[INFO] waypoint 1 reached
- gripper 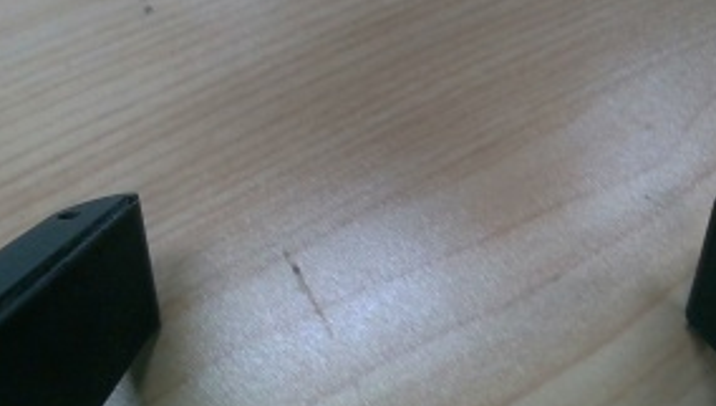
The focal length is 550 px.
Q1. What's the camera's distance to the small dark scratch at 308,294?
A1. 9.7 cm

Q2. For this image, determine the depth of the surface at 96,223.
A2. 7.4 cm

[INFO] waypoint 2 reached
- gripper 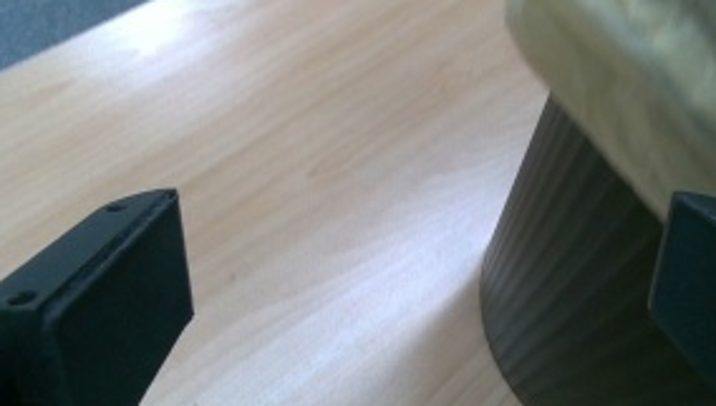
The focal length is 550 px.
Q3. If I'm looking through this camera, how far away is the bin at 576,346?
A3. 21.1 cm

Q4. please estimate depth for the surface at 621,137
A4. 11.7 cm

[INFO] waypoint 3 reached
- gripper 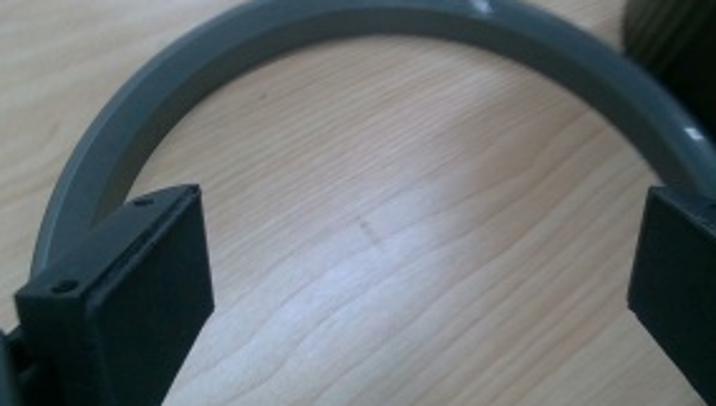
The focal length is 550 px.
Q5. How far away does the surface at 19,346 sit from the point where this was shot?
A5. 7.2 cm

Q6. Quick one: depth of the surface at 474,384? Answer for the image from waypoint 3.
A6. 18.4 cm

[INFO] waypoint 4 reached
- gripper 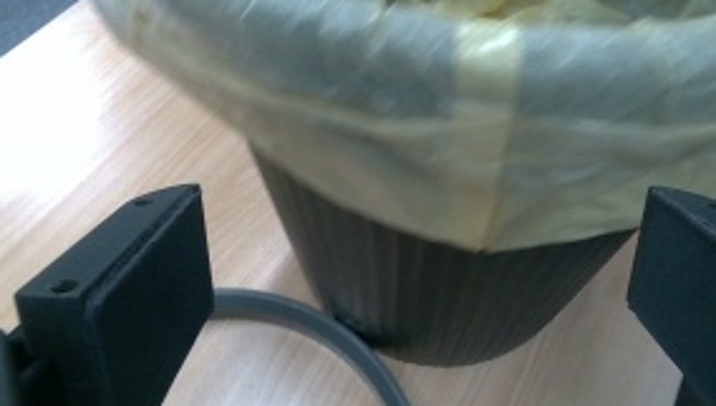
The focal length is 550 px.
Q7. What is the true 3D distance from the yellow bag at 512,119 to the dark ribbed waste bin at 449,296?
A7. 13.2 cm

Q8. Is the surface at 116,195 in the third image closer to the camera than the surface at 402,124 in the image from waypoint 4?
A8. no

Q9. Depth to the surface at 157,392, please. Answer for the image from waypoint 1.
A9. 9.1 cm

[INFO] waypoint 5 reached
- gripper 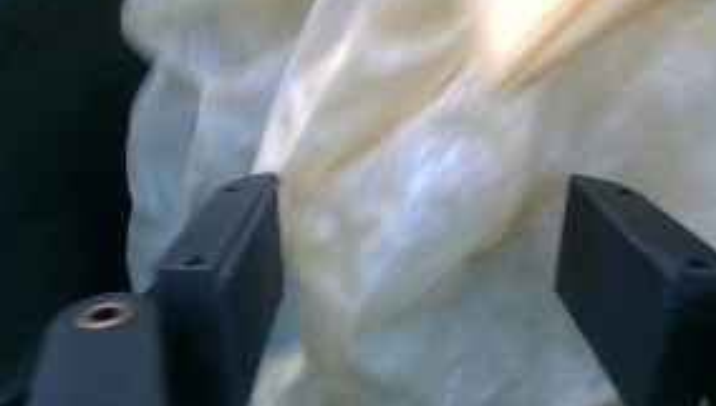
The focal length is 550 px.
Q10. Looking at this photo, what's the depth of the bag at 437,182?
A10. 12.7 cm

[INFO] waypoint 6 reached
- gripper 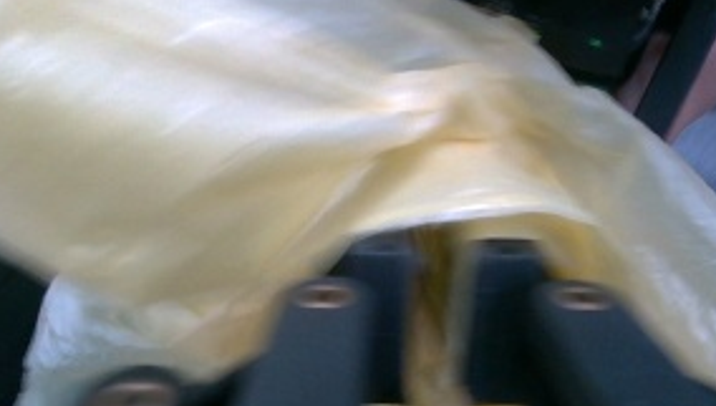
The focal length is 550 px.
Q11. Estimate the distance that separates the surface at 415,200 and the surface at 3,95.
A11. 7.3 cm

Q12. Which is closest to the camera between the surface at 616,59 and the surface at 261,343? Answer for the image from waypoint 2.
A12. the surface at 616,59

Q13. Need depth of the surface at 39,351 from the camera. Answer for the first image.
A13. 6.2 cm

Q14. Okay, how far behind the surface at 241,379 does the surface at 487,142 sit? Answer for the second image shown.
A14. 8.6 cm

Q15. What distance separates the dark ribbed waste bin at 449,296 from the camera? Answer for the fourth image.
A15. 23.0 cm

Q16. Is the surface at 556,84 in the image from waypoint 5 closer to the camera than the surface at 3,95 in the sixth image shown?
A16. no

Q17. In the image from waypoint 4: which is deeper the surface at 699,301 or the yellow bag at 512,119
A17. the yellow bag at 512,119

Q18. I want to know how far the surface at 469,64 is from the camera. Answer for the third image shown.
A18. 24.8 cm

